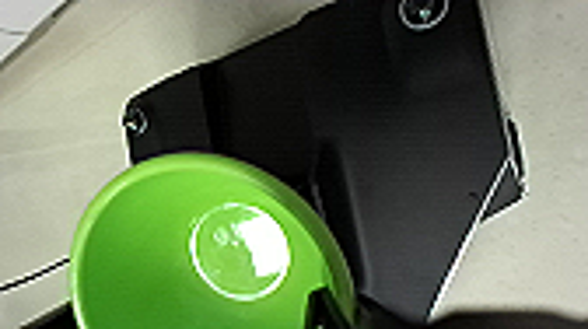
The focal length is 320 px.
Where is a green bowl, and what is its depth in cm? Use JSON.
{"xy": [208, 253], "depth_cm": 17.5}
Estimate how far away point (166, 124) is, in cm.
60.8
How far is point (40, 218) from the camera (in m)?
1.477
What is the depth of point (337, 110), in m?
0.427
